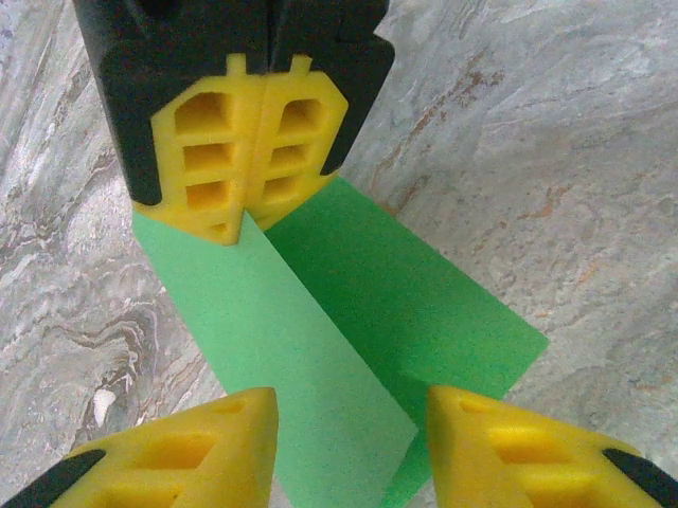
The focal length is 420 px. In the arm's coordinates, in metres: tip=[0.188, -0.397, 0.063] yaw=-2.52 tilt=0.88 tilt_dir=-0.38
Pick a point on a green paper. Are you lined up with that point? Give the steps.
Green paper: at (262, 332)
Going straight down, the gripper lands at: (350, 410)
Error right in the image ≈ -0.027 m
Error up in the image ≈ 0.018 m
Image right, in the arm's axes = (cos(yaw), sin(yaw)) = (cos(-2.52), sin(-2.52)) = (-0.813, -0.582)
Image up, in the arm's axes = (-sin(yaw), cos(yaw)) = (0.582, -0.813)
Move = error right · image right + error up · image up = -0.027 · (-0.813, -0.582) + 0.018 · (0.582, -0.813) = (0.032, 0.001) m
Goal = tip + move = (0.188, -0.397) + (0.032, 0.001) = (0.220, -0.396) m
Distance to move = √(0.032² + 0.001²) = 0.032 m
Lined up (within 0.02 m)? 0.032 ≥ 0.02, so no
